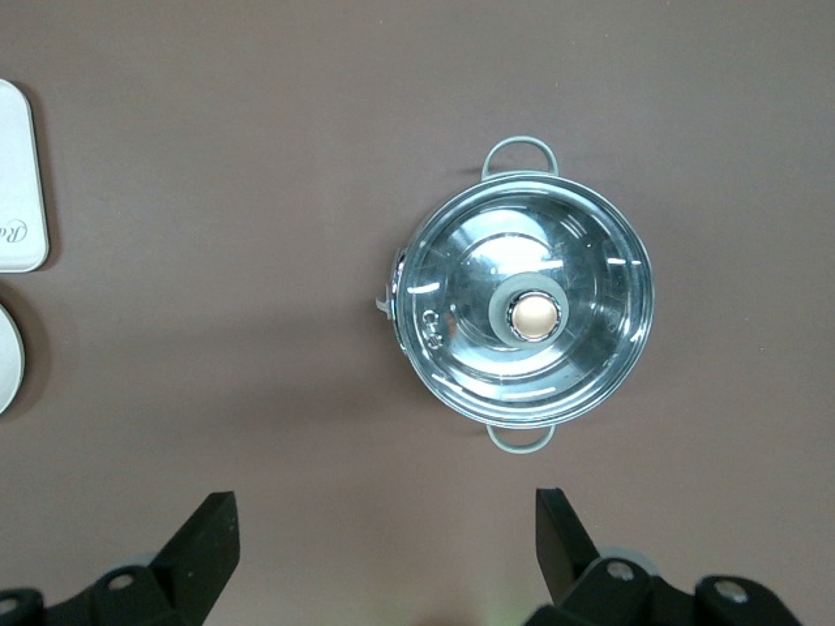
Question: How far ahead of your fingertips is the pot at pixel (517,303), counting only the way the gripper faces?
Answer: 26.8 cm

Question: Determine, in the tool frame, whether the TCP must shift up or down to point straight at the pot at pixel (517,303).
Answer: up

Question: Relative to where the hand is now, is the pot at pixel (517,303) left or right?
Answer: right

